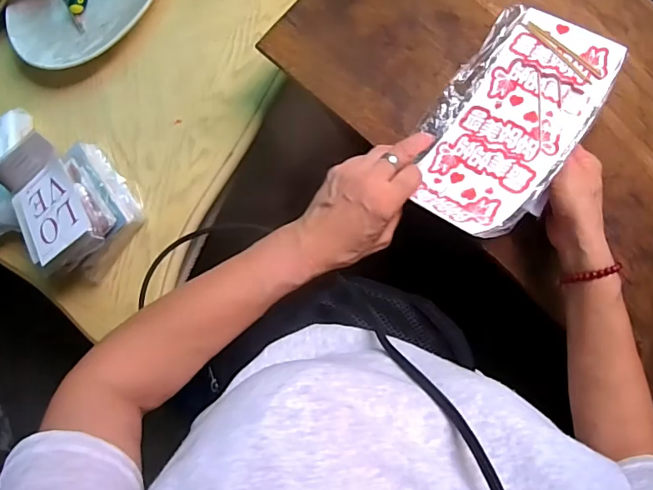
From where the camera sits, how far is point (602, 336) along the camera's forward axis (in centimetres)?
37.2

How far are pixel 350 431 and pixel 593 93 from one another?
14.40 inches

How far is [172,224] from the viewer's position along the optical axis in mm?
645

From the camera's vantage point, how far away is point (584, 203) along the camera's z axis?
38.4 cm

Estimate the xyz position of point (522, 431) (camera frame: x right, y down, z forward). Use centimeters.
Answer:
(9.8, 9.4, 23.2)

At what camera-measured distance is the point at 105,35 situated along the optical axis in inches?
25.58

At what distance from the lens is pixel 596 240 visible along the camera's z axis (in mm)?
377

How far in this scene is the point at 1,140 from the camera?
618 mm

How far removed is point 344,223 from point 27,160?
44.1cm

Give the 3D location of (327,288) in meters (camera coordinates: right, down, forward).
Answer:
(0.001, 0.036, 0.431)

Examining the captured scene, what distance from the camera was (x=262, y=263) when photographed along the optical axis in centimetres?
40.2

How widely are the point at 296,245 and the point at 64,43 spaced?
1.766 feet

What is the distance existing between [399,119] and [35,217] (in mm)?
455

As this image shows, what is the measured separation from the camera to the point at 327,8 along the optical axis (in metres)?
0.501

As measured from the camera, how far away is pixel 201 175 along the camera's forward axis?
63.4 cm

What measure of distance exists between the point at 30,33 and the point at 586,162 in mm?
783

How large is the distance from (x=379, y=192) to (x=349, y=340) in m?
0.116

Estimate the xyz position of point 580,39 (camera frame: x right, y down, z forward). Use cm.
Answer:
(24.7, -19.9, 42.6)
